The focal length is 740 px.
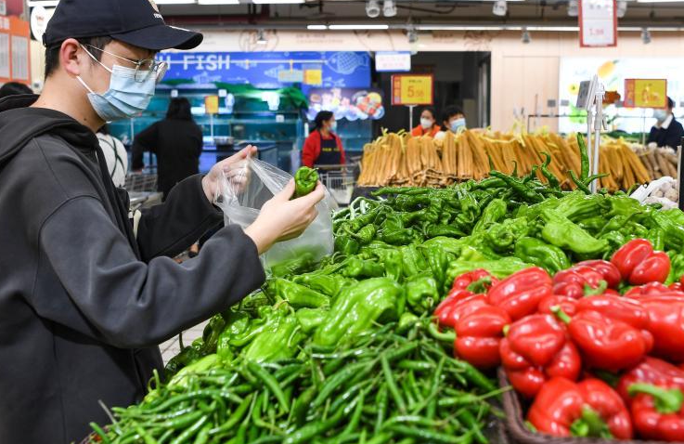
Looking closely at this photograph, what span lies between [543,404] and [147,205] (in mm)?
7180

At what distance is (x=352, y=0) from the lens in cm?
1394

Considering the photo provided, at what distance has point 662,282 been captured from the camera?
6.60ft

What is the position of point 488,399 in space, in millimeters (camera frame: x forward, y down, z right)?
(1640, 396, 327)

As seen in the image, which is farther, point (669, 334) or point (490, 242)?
point (490, 242)

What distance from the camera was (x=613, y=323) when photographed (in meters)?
1.54

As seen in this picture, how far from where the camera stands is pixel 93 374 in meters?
2.04

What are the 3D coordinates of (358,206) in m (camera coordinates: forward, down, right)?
(3.95, -0.08, 0.09)

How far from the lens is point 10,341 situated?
2.01m

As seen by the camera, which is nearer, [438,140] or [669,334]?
[669,334]

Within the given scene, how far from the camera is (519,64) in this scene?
15301 mm

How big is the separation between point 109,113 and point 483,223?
146 cm

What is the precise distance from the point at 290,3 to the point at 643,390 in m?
15.1

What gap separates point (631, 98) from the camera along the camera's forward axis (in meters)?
9.98

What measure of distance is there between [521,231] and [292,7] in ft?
47.2

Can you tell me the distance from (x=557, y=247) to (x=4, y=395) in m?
1.68

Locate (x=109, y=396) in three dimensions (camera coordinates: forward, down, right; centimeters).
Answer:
(206, 47, -63)

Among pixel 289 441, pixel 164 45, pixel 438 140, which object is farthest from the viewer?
pixel 438 140

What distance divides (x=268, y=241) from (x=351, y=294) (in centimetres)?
27

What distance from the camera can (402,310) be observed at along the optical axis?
6.65 feet

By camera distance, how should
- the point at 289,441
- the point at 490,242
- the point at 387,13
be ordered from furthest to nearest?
the point at 387,13 → the point at 490,242 → the point at 289,441

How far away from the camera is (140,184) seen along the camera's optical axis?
31.8 ft

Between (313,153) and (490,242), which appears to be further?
(313,153)
